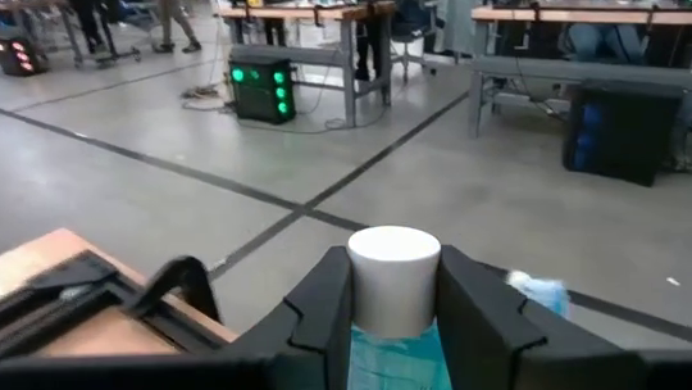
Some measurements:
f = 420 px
**Question:** Is the white cap at column 394, row 275 more remote from the camera than the surface at column 468, row 25? Reply YES or NO.
**Answer:** NO.

**Question:** Tell me the distance between the surface at column 313, row 7 and the white cap at column 394, row 275. A rough figure will do. Don't use digits.
**Answer:** Three hundred thirteen centimetres.

**Question:** How far does the surface at column 231, row 300 lie from the point of view of this shot? A rough figure will do. Don't use digits.
**Answer:** One hundred sixty-two centimetres.

**Question:** Which one's nearer, the surface at column 399, row 284 or the surface at column 271, row 159?
**Answer:** The surface at column 399, row 284.

**Question:** I want to know how far the surface at column 468, row 25 is from the surface at column 231, row 300. A rough figure will do. Don't use digits.
**Answer:** Four hundred fifteen centimetres.

**Question:** Say the depth of the surface at column 313, row 7. A rough figure will do. Don't use digits.
**Answer:** Two hundred ninety-two centimetres.

**Question:** does the surface at column 499, row 266 sit closer to the lens than the surface at column 406, row 143 does
Reply YES or NO.
**Answer:** YES.

